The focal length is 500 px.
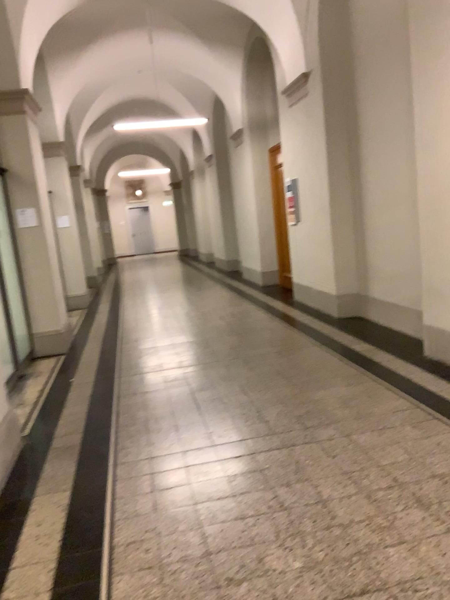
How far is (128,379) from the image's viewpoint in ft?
15.0

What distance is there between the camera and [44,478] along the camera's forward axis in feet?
9.58

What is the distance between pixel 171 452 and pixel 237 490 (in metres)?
0.63

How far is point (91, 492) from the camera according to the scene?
2.71 meters

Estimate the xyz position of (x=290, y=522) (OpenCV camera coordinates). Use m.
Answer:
(0.30, 1.04, 2.27)

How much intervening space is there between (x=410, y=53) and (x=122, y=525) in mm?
4157

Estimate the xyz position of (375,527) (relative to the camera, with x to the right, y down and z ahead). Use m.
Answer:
(0.66, 1.02, 2.19)

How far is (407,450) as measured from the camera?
282cm

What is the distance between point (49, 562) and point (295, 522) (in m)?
1.09

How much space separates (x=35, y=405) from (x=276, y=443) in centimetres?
211

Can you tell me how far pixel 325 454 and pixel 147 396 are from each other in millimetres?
1739

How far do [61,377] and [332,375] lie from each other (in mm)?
2568

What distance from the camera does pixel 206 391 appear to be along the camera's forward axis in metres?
4.11

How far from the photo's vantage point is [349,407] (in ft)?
11.4

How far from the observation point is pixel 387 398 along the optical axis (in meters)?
3.58

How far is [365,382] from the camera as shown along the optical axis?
3.95 meters

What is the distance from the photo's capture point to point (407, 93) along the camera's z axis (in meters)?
4.51

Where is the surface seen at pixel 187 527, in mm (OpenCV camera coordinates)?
(-168, 1081, 2312)
